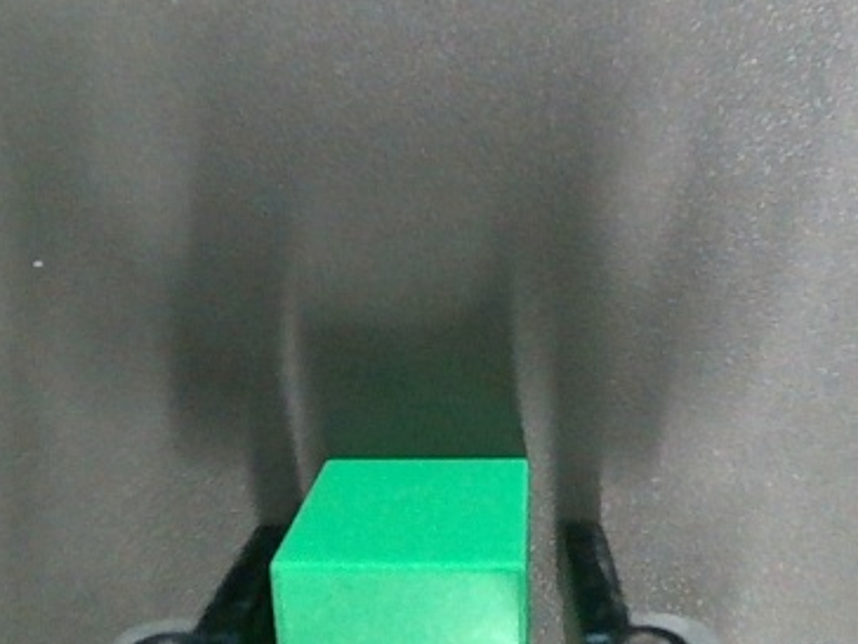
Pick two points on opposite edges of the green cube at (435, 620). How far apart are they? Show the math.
Real size ≈ 3.4 cm
Opposite edges: (277, 622), (527, 620)
Apparent size = sqrt((527 - 277)^2 + (622 - 620)^2) = 250 px
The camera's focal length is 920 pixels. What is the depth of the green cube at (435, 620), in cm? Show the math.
Distance = focal length * real size / apparent size = 920 * 3.4 / 250 = 12.5 cm
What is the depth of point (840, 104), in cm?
14.0
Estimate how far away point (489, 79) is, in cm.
14.2
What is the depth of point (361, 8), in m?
0.140
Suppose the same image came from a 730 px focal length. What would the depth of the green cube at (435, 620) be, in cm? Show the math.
Distance = focal length * real size / apparent size = 730 * 3.4 / 250 = 9.9 cm
